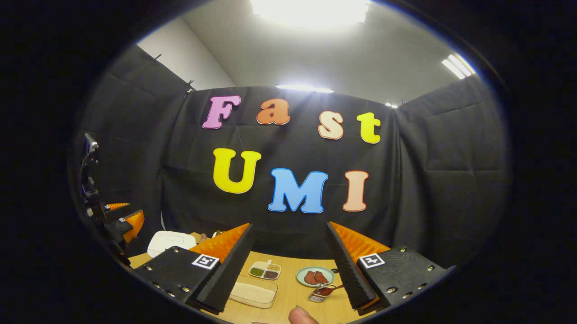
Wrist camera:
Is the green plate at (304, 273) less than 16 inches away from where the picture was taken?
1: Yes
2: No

2: No

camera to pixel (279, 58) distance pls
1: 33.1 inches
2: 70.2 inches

2: 70.2 inches

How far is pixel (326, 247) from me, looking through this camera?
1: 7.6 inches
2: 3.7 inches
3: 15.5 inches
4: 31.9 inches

4: 31.9 inches

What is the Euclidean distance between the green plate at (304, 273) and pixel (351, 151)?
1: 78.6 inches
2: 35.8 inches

2: 35.8 inches

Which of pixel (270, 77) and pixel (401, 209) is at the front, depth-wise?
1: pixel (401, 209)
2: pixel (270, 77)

1: pixel (401, 209)

